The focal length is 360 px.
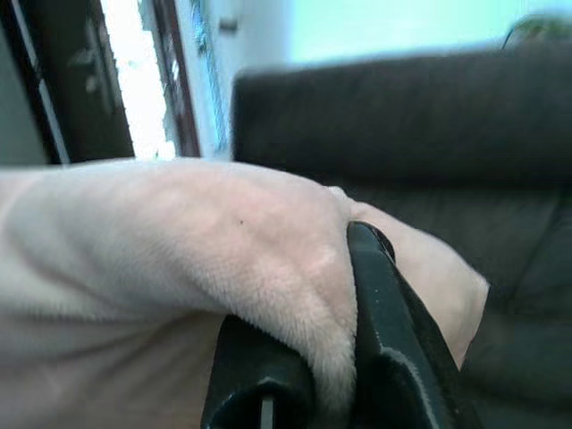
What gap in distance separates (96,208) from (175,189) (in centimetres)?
1.7

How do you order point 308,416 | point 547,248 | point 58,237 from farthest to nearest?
point 547,248, point 58,237, point 308,416

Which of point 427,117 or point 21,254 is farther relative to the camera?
point 427,117

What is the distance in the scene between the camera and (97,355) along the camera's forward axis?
8.6cm

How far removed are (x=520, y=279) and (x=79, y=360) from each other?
0.553 metres

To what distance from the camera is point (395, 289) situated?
6.1 cm

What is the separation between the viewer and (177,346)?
84 mm

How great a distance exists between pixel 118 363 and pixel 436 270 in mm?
87

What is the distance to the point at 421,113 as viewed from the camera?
0.504m

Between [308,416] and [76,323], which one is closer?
[308,416]

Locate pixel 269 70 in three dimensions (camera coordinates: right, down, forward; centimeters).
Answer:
(-2.8, -24.2, 64.5)

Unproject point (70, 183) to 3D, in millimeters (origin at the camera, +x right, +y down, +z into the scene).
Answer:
(-48, -5, 80)

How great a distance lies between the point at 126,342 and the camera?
0.273ft

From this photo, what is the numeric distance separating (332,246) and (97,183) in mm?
48

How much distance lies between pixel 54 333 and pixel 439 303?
0.094 m

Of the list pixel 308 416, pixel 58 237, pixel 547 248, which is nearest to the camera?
pixel 308 416

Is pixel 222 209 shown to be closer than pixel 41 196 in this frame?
Yes

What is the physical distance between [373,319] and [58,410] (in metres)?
0.086

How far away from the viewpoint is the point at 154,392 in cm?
9.2

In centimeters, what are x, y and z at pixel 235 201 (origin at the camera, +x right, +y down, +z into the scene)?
(-0.9, -0.1, 6.3)

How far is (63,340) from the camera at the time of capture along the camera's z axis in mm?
81

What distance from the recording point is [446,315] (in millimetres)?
94

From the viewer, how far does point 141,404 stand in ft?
0.305
